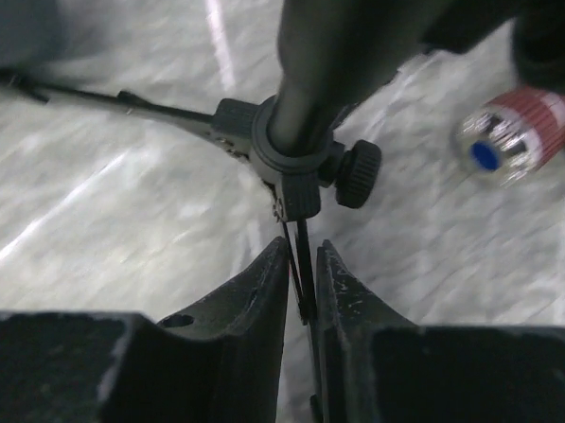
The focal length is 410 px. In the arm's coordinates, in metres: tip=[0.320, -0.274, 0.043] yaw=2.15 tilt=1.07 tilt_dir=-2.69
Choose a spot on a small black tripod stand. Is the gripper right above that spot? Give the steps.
Small black tripod stand: pixel (292, 149)
Spot straight below the gripper: (303, 246)
Offset right in the image ≈ -0.012 m
Offset up in the image ≈ 0.022 m
Image right, in the arm's axes = (cos(yaw), sin(yaw)) = (cos(2.15), sin(2.15)) = (-0.547, 0.837)
Image up, in the arm's axes = (-sin(yaw), cos(yaw)) = (-0.837, -0.547)
Move = offset right × image right + offset up × image up = -0.012 × (-0.547, 0.837) + 0.022 × (-0.837, -0.547) = (-0.012, -0.022) m
New position = tip + move = (0.320, -0.274) + (-0.012, -0.022) = (0.308, -0.296) m
Distance to move = √((-0.012)² + (-0.022)²) = 0.025 m
Lined up (within 0.02 m)? 0.025 ≥ 0.02, so no
